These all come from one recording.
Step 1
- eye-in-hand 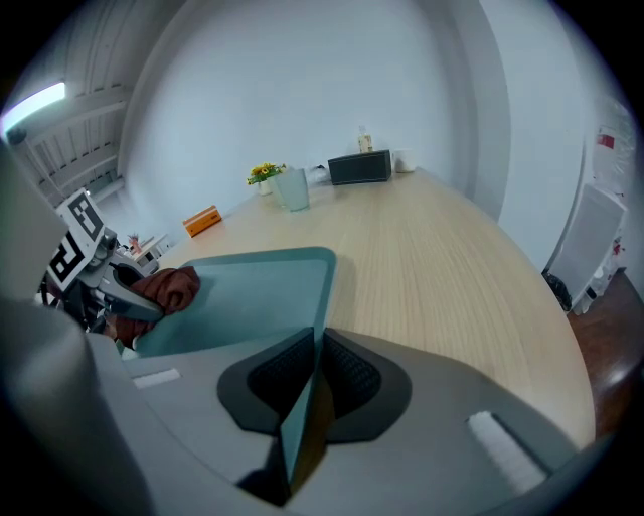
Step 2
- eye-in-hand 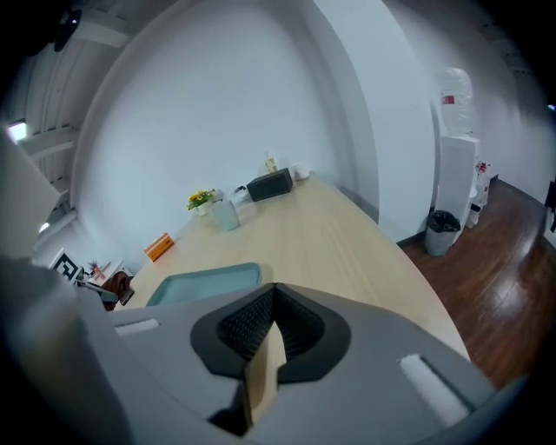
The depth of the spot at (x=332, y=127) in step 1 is 65 centimetres.
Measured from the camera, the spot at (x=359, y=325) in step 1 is 11 centimetres away.
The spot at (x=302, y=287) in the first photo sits 16 centimetres from the camera.
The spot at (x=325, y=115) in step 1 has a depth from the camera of 62 centimetres.
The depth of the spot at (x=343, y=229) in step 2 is 27 centimetres.
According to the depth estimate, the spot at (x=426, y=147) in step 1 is 56 centimetres from the camera.
